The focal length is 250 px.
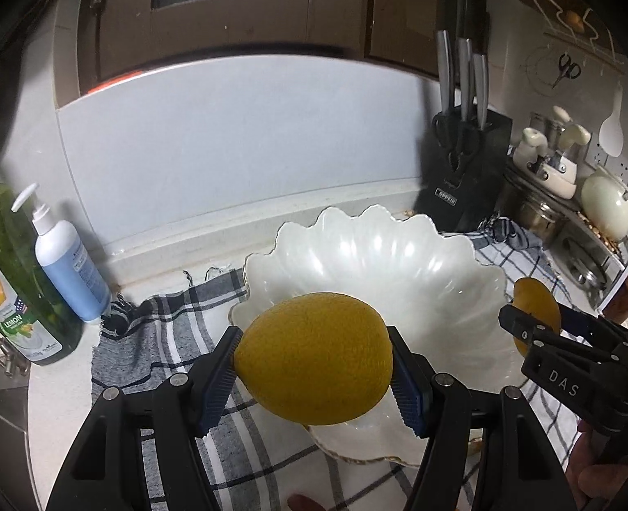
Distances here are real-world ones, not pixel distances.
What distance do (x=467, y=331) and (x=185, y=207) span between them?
0.36 m

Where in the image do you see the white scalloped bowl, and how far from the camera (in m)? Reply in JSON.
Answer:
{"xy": [396, 265], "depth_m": 0.301}

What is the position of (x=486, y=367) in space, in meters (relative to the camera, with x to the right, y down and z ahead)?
(0.171, 0.108, 0.189)

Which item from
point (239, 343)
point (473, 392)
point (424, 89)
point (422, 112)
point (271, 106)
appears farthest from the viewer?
point (422, 112)

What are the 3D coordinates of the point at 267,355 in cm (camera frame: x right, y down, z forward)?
(-1.5, 3.2, 7.7)

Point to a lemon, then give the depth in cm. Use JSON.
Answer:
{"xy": [314, 358], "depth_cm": 7.3}

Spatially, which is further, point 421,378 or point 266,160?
point 266,160

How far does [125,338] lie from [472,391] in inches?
11.12

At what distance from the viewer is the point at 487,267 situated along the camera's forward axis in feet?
0.81

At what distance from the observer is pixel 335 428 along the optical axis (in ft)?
0.48

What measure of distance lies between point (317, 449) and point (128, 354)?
0.668ft

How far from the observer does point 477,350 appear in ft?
0.70

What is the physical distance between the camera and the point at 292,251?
26.7 centimetres

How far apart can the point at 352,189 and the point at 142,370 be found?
367 millimetres

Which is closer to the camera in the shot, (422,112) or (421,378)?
(421,378)

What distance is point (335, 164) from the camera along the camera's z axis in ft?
1.12

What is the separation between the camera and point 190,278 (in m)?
0.29

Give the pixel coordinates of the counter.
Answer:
[56, 380]

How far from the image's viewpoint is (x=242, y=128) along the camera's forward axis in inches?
9.92

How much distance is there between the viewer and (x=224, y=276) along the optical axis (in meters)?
0.29
